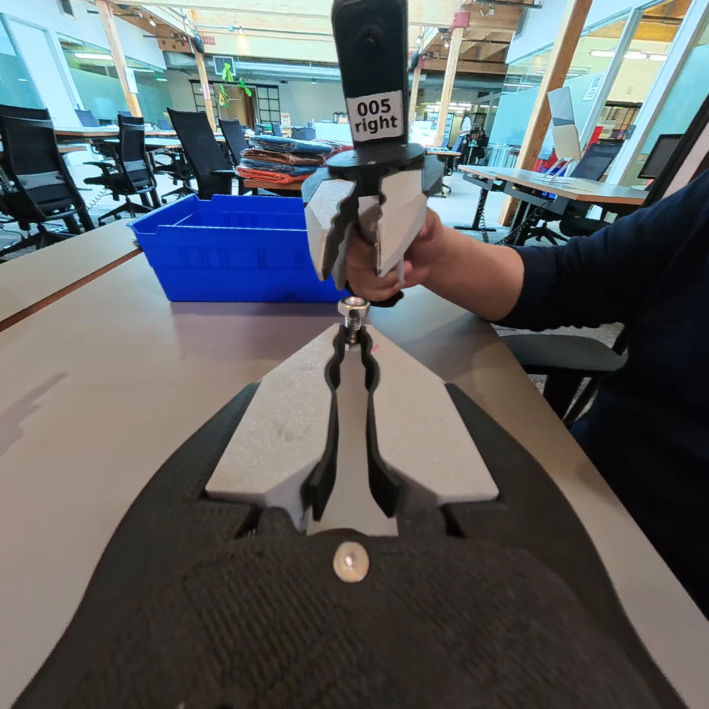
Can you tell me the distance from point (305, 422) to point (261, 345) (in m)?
0.27

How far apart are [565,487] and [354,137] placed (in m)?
0.31

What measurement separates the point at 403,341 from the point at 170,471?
0.31 metres

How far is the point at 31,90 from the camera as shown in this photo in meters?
4.75

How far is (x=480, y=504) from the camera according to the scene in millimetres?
63

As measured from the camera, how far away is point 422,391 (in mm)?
92

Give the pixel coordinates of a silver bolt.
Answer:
(352, 334)

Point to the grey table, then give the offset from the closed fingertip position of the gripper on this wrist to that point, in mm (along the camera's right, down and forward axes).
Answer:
(115, 364), offset (-239, 25, 145)

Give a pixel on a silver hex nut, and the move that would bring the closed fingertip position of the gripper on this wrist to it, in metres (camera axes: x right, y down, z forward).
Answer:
[353,307], offset (0.000, -0.008, -0.014)

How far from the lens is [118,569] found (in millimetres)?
52

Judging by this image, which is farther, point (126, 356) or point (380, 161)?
point (126, 356)

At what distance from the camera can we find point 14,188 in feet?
7.83

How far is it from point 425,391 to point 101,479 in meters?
0.24

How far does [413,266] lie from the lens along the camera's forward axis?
0.28 meters

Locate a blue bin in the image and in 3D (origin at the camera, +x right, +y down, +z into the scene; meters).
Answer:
(230,261), at (-0.156, -0.117, 0.373)

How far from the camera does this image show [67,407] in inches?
9.91

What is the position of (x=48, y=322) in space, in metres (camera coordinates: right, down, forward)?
(-0.362, -0.037, 0.351)

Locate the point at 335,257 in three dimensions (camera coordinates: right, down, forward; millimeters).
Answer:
(-10, -52, 160)

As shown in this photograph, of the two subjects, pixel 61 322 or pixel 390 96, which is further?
pixel 61 322

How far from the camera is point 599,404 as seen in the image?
1.122ft

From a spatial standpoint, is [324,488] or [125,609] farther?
[324,488]
